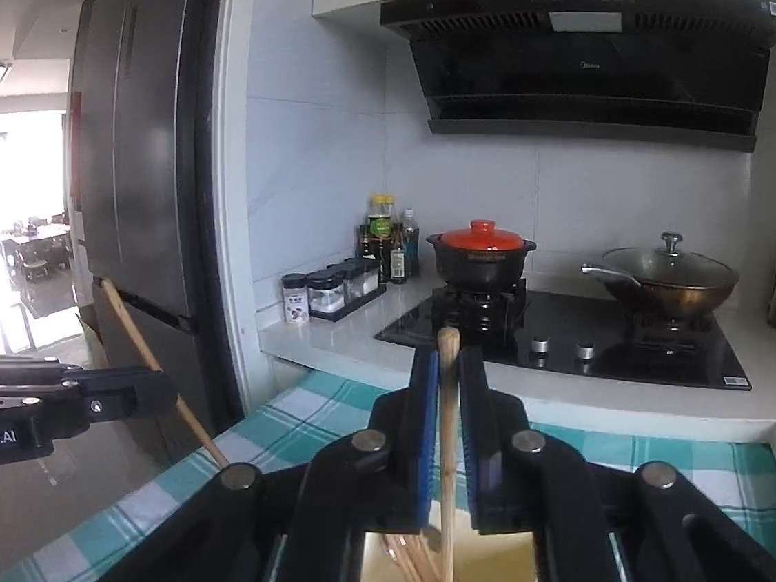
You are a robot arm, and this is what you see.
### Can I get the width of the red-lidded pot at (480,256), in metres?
I'd put it at 0.218 metres.

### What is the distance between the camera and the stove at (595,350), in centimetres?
Roughly 78.3 centimetres from the viewpoint.

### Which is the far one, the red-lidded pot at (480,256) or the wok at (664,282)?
I'd go with the red-lidded pot.

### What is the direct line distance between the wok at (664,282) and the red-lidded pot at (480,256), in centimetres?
About 38.0 centimetres, straight-line.

